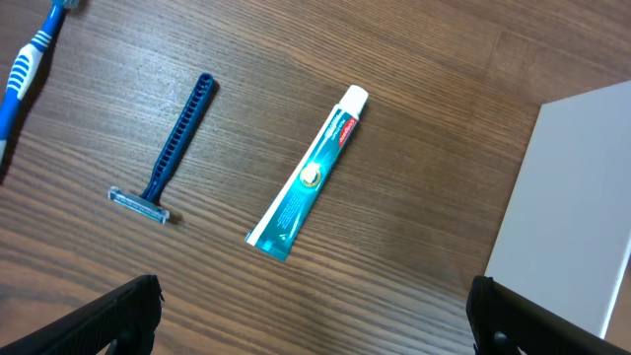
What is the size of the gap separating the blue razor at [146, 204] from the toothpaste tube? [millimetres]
55
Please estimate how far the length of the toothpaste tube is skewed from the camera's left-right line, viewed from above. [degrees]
58
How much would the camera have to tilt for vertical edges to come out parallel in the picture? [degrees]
83
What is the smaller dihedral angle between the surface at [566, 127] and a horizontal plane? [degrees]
88
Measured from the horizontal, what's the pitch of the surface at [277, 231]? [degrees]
14
